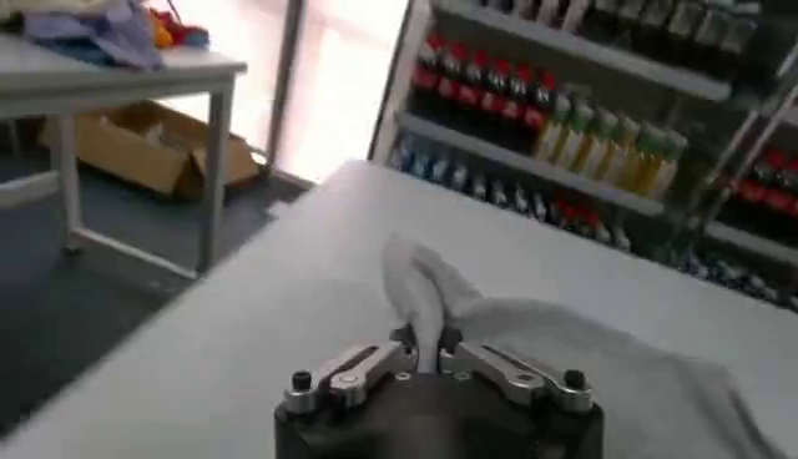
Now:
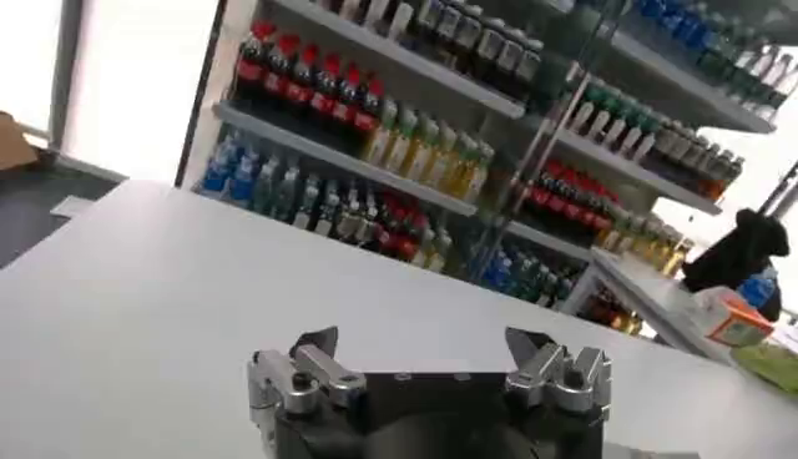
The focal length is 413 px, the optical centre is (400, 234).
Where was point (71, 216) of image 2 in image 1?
[279, 215]
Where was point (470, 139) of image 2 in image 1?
[656, 129]
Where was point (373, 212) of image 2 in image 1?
[541, 211]
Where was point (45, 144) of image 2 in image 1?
[264, 160]
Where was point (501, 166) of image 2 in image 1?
[699, 157]
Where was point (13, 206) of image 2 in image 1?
[243, 208]
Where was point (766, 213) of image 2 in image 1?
out of view
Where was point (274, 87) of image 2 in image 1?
[448, 92]
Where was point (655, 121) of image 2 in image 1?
out of view
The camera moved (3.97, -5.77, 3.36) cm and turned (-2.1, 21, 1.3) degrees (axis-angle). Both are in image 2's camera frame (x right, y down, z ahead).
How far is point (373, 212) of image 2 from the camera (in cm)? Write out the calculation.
Same point in image 1: (541, 211)
Lens distortion: small
Without the rotation = (541, 211) rotated by (2.1, -21, -1.3) degrees = (384, 196)
Disparity in y = 196 - 212 = -16 px
Pixels from centre = 196 - 234 = -38 px
Depth = (focal length * move down - pixels from centre * move ahead) / disparity = (413 * (-5.77) - (-38) * 3.36) / (-16) = (-2383.01 - (-127.68)) / (-16) = -2255.33 / (-16) = 141.0 cm
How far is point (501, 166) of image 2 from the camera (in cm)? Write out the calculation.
Same point in image 1: (699, 157)
Lens distortion: small
Without the rotation = (699, 157) rotated by (2.1, -21, -1.3) degrees = (510, 151)
Disparity in y = 151 - 166 = -15 px
Pixels from centre = 151 - 234 = -83 px
Depth = (focal length * move down - pixels from centre * move ahead) / disparity = (413 * (-5.77) - (-83) * 3.36) / (-15) = (-2383.01 - (-278.88)) / (-15) = -2104.13 / (-15) = 140.3 cm
